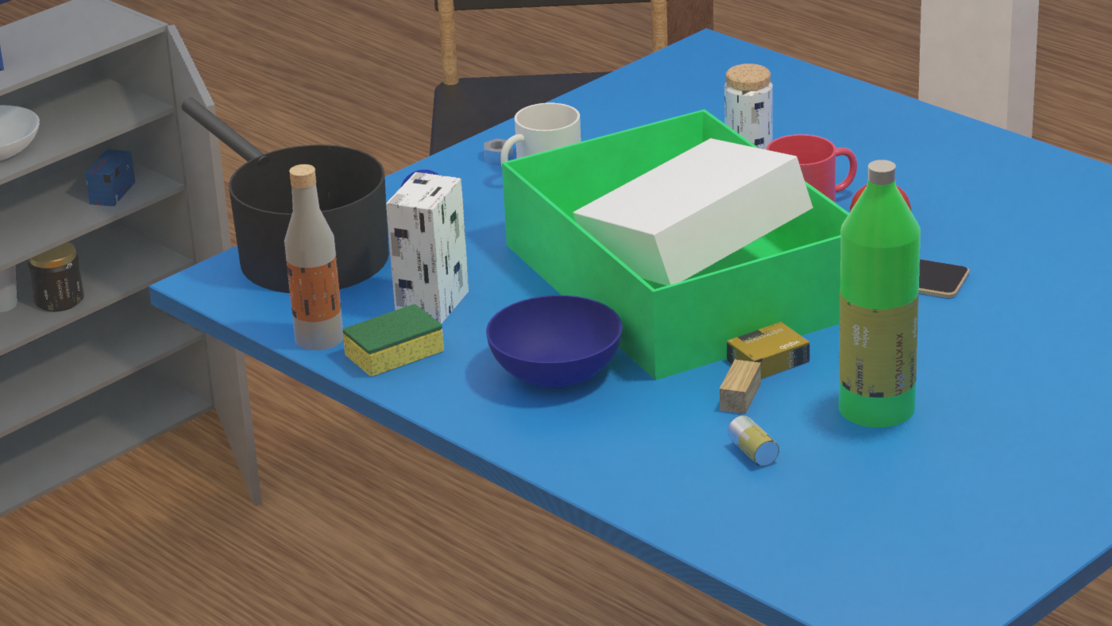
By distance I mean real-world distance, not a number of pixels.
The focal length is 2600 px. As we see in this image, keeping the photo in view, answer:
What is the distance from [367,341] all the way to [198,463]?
4.737 feet

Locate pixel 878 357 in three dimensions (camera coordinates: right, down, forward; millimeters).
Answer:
(362, 50, 2922)

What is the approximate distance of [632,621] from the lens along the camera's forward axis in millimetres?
4032

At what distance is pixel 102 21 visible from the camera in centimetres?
430.4

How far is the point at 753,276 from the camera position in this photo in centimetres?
308.0

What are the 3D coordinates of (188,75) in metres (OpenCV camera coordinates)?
(-0.583, -0.377, 4.122)

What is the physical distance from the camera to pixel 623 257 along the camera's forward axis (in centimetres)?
317.8

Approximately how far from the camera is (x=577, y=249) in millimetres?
3186

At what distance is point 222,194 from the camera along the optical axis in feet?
13.361

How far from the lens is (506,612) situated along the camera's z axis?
13.345 feet

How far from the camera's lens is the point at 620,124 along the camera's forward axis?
369.8 cm

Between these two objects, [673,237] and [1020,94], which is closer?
[673,237]

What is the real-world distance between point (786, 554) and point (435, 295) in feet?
2.146

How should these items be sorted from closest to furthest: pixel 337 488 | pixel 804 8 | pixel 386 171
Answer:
pixel 337 488, pixel 386 171, pixel 804 8

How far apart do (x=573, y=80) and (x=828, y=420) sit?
1.814 metres

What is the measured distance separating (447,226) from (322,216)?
16.4 centimetres

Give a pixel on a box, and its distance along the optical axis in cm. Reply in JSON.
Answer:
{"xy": [696, 209], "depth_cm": 310.9}

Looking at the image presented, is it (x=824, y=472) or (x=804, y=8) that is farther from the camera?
(x=804, y=8)
